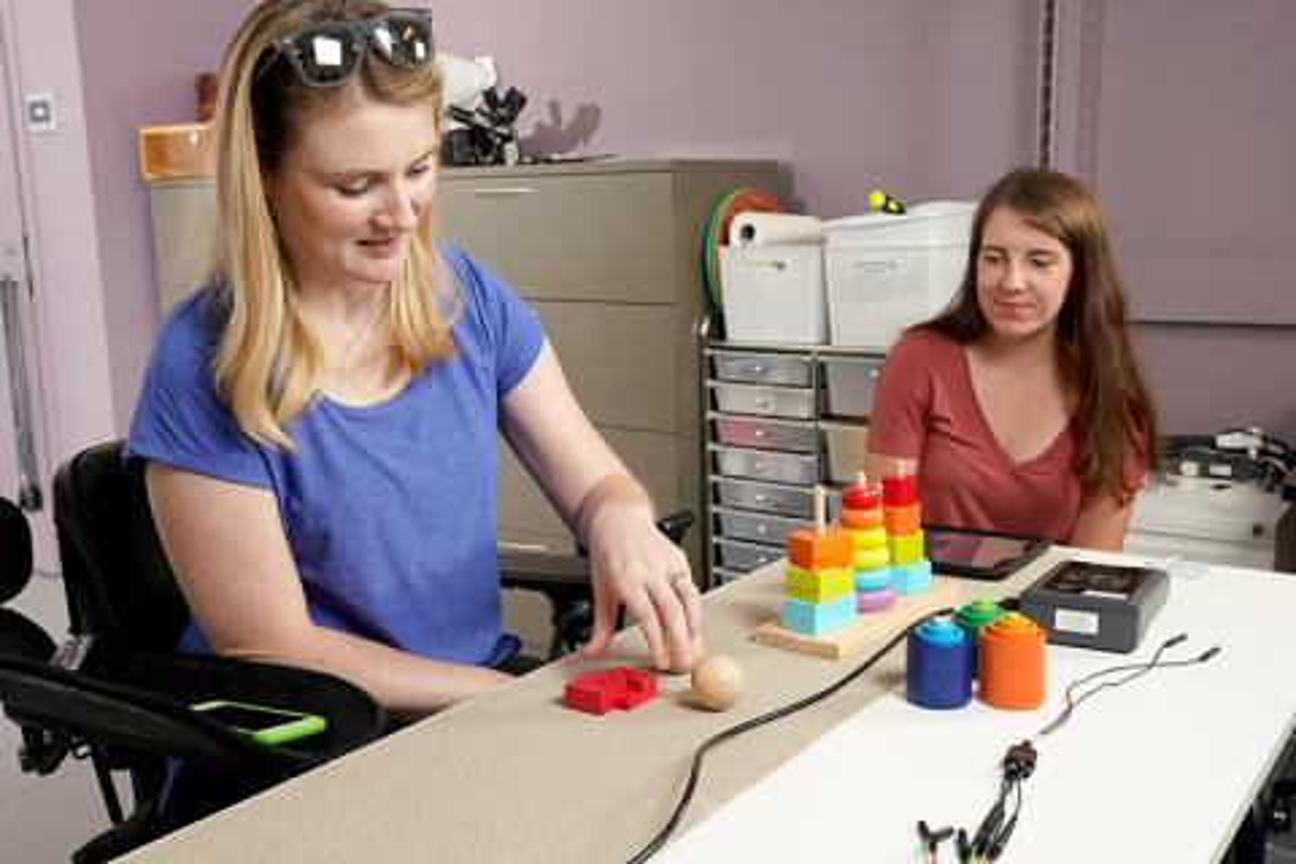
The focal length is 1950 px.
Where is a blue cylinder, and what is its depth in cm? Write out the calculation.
Location: (938, 665)
Endpoints: (938, 619), (940, 708)
Span in pixels = sqrt((940 - 938)^2 + (708 - 619)^2) = 89 px
Physical span ≈ 8.6 cm
Depth = focal length * physical span / span in pixels = 1950 * 8.6 / 89 = 188.4 cm
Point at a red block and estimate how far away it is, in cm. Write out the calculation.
Location: (608, 689)
Endpoints: (562, 695), (654, 684)
Span in pixels = sqrt((654 - 562)^2 + (695 - 684)^2) = 93 px
Physical span ≈ 9.0 cm
Depth = focal length * physical span / span in pixels = 1950 * 9.0 / 93 = 188.7 cm
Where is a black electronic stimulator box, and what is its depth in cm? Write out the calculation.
Location: (1097, 603)
Endpoints: (1021, 608), (1165, 600)
Span in pixels = sqrt((1165 - 1021)^2 + (608 - 600)^2) = 144 px
Physical span ≈ 15.1 cm
Depth = focal length * physical span / span in pixels = 1950 * 15.1 / 144 = 204.5 cm
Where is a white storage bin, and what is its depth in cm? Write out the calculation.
Location: (895, 271)
Endpoints: (830, 325), (973, 206)
Span in pixels = sqrt((973 - 830)^2 + (325 - 206)^2) = 186 px
Physical span ≈ 34.2 cm
Depth = focal length * physical span / span in pixels = 1950 * 34.2 / 186 = 358.5 cm
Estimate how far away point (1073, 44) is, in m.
3.67
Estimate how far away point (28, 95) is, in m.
4.98
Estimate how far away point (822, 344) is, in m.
3.76
